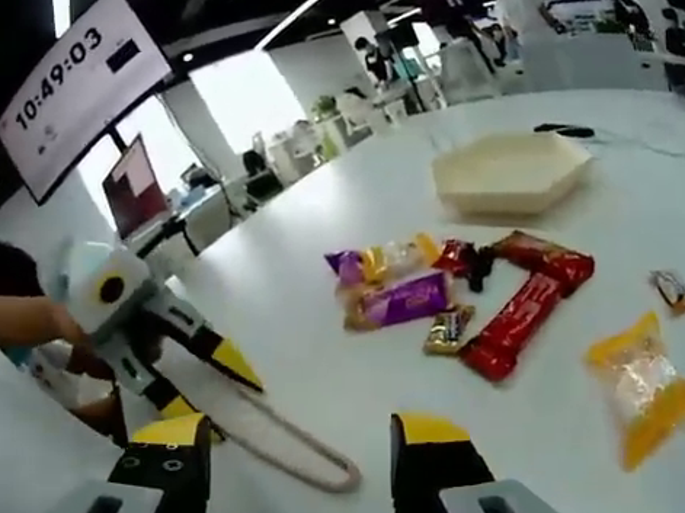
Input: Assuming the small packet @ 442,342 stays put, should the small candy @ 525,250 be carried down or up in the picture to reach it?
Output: down
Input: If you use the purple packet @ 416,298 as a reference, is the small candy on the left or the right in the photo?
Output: right
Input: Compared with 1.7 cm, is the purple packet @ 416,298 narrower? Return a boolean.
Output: false
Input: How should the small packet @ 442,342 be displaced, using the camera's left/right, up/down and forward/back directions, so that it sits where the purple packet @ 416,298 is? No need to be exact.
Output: 1 cm to the left; 3 cm up; 3 cm forward
